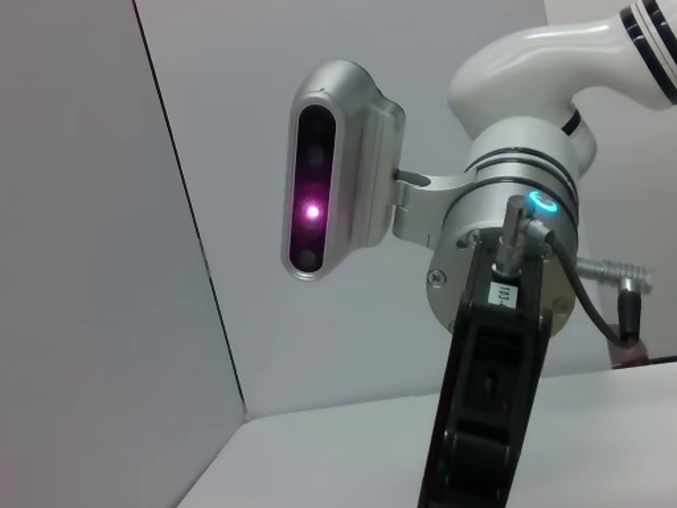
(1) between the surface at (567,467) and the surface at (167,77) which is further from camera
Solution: The surface at (167,77)
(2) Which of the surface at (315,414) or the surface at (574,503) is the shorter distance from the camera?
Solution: The surface at (574,503)
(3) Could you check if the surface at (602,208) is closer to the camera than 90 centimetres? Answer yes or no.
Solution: No
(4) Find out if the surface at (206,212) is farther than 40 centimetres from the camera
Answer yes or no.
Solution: Yes
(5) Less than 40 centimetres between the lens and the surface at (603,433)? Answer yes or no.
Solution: No
